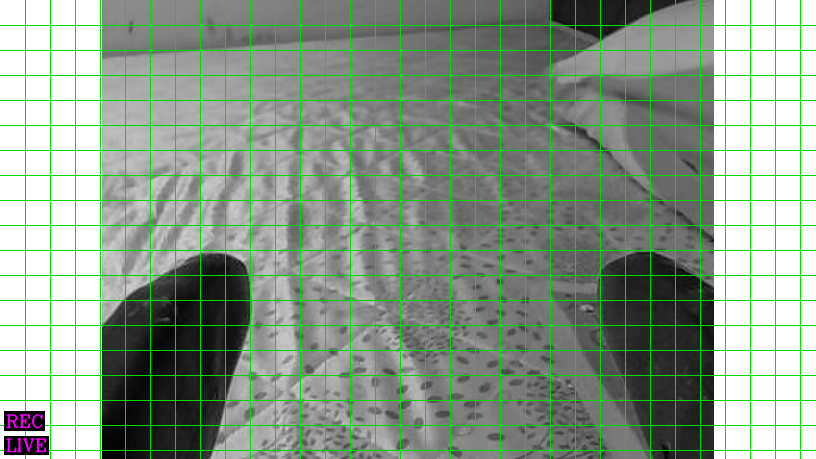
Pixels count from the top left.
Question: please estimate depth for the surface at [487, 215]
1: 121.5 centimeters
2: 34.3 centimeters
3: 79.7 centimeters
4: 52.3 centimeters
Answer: 4: 52.3 centimeters

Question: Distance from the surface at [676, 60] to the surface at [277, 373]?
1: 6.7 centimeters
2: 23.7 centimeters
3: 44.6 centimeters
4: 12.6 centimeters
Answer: 3: 44.6 centimeters

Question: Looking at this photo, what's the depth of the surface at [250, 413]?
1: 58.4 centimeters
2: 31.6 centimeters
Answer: 2: 31.6 centimeters

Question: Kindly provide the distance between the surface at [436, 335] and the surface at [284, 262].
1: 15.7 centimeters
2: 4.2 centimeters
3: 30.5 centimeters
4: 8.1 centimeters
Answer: 1: 15.7 centimeters

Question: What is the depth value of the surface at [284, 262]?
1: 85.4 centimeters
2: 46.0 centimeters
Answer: 2: 46.0 centimeters

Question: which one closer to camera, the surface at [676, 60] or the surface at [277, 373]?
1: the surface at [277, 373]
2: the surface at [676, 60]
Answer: 1: the surface at [277, 373]

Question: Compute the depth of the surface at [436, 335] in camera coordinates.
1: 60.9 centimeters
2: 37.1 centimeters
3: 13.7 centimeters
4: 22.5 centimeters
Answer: 2: 37.1 centimeters

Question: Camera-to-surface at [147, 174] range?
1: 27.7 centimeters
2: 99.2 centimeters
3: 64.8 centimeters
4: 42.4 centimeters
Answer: 3: 64.8 centimeters

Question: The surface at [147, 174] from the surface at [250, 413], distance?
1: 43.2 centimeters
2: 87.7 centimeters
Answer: 1: 43.2 centimeters

